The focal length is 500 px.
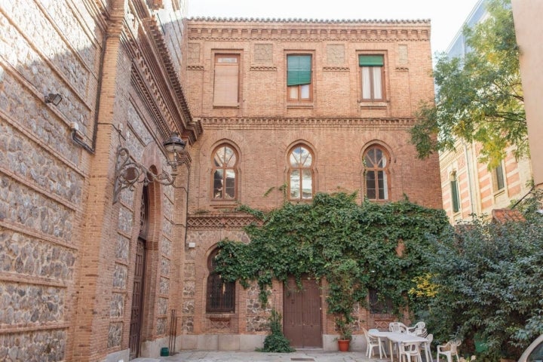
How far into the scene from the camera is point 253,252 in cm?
1603

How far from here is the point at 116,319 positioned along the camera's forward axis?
9570mm

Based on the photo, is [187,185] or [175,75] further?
[187,185]

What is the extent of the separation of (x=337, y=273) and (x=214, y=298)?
4.05 meters

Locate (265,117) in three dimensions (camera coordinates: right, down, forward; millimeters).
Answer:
(-199, -2241, 17422)

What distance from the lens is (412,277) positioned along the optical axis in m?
15.7

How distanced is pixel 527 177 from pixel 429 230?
520 cm

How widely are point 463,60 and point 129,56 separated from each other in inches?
424

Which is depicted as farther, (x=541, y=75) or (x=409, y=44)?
(x=409, y=44)

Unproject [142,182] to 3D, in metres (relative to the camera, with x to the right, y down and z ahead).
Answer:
(-2.61, 0.02, 10.04)

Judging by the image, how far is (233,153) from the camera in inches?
685

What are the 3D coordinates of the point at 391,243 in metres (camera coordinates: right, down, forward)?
(3.87, 2.00, 15.95)

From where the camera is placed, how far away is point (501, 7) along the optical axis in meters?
15.5

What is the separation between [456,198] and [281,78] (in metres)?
13.1

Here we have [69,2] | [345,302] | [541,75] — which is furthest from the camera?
[345,302]

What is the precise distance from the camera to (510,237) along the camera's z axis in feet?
29.0

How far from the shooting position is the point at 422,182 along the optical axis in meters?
16.9

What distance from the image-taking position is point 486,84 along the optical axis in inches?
571

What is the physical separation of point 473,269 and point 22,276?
24.1 ft

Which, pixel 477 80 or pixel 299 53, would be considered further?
pixel 299 53

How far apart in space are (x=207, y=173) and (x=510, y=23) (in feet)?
34.4

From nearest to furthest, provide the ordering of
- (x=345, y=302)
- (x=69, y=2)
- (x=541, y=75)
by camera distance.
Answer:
(x=69, y=2) < (x=541, y=75) < (x=345, y=302)

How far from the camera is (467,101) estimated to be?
47.1 ft
